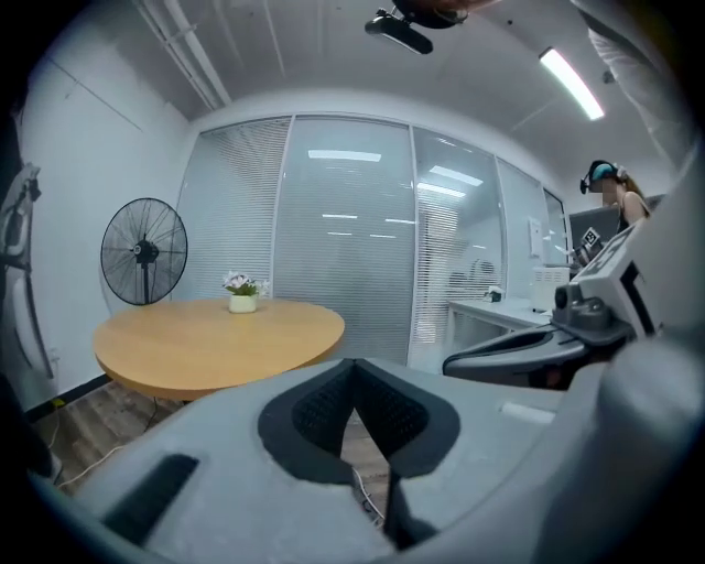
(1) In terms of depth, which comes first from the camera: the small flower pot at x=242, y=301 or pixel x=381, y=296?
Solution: the small flower pot at x=242, y=301
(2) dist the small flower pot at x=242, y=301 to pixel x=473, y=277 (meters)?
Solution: 1.728 m
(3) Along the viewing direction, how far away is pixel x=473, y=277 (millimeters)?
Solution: 1331 mm
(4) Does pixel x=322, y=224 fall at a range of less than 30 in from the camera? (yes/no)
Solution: no
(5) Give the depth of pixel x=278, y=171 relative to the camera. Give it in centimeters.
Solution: 113.8 cm
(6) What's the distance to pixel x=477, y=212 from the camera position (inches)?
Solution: 52.4 in
